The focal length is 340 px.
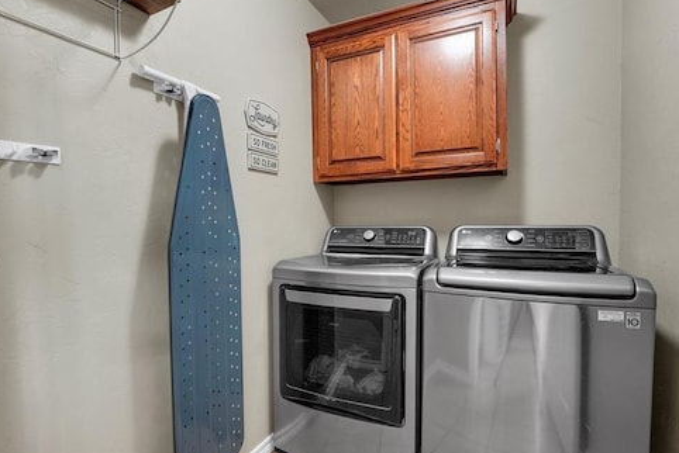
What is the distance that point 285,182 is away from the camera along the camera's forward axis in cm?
189

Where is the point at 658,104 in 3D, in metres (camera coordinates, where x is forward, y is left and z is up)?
(1.43, -1.18, 0.46)

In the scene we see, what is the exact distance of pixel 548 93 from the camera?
2.01 m

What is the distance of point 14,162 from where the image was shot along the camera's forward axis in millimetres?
793

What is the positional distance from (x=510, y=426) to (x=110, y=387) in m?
1.37

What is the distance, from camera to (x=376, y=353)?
154cm

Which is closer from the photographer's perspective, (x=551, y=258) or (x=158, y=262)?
(x=158, y=262)

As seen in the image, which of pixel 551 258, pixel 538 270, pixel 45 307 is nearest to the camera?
pixel 45 307

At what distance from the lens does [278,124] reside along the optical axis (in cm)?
184

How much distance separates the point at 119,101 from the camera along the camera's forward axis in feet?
3.42

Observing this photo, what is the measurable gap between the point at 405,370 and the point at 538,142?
4.78ft

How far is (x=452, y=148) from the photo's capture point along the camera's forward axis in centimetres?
184

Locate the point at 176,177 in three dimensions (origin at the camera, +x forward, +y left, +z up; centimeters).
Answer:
(124, 61, 18)

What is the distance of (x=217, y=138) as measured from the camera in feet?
4.20

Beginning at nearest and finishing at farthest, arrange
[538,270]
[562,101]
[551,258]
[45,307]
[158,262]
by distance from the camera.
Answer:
[45,307]
[158,262]
[538,270]
[551,258]
[562,101]

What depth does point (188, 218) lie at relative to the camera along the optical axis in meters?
1.16

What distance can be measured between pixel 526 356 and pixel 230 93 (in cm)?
157

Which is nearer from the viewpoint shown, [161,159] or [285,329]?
[161,159]

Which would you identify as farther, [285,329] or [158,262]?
[285,329]

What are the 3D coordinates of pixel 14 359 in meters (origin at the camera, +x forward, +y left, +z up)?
(0.78, 0.82, -0.33)

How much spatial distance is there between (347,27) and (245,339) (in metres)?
1.80

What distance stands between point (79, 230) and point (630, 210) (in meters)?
2.23

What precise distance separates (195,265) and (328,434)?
1018mm
